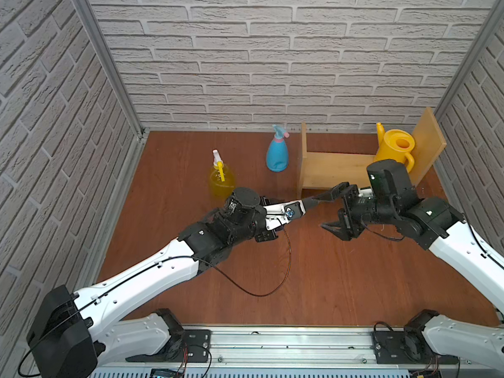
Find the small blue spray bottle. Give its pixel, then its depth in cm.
(276, 156), 105.4 cm
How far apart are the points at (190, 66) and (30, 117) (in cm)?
50.0
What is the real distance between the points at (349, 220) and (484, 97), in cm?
68.0
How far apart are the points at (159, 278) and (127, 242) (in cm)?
51.9
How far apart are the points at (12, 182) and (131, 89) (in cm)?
56.5
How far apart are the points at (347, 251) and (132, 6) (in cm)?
96.7
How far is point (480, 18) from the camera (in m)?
0.913
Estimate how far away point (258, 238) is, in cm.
69.9
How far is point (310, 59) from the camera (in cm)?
102.2
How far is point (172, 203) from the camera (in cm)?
103.1
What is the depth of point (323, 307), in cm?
82.1
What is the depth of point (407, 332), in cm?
68.7
